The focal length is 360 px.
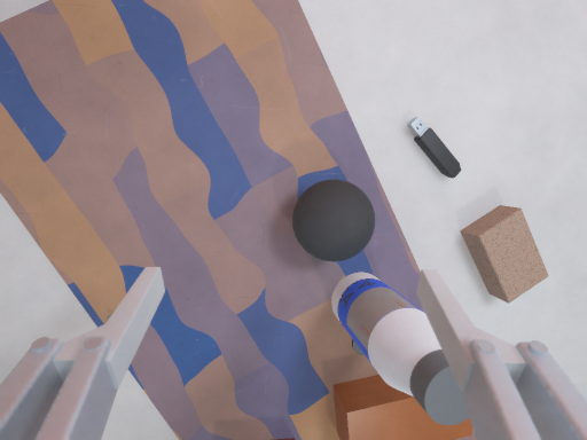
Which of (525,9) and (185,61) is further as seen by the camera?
(525,9)

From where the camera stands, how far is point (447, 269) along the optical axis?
0.29 metres

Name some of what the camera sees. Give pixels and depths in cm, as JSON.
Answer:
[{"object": "block", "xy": [386, 414], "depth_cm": 25.6}, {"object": "box", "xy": [505, 252], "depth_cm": 26.8}, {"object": "plug", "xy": [435, 148], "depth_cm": 25.8}, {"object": "bottle", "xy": [399, 345], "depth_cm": 18.2}, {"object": "ball", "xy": [334, 220], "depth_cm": 20.6}]

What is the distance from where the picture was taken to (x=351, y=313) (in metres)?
0.23

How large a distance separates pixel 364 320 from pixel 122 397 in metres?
0.18

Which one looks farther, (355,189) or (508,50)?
(508,50)

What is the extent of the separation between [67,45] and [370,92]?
193 mm

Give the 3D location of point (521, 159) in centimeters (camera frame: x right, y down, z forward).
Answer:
(18.1, -4.8, 28.4)

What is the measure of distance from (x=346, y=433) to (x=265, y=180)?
0.19 meters

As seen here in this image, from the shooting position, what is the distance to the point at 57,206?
0.22m

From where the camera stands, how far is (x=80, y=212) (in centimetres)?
22.7

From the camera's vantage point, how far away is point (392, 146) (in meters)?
0.26

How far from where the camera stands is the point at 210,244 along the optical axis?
246 millimetres

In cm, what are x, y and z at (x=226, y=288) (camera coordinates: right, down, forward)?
(-4.7, 4.8, 25.3)

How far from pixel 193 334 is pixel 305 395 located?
101 mm

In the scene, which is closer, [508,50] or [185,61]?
[185,61]

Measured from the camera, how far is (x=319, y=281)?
266 mm

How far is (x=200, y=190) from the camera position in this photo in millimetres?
239
